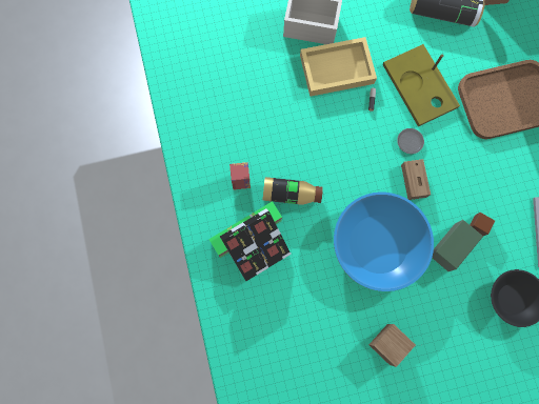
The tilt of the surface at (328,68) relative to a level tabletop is 0 deg.
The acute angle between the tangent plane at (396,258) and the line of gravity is 90 deg.
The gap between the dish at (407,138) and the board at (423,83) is 10 mm.
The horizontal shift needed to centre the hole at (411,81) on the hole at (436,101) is 63 mm.
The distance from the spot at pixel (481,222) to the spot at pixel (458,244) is 70 mm.
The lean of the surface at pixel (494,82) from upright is 90 deg.
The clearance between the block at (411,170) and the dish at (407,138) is 17 mm.
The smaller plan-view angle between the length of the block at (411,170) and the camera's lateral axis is 82 deg.
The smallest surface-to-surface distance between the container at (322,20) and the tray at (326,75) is 8 mm.
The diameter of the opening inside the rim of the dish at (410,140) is 49 mm.
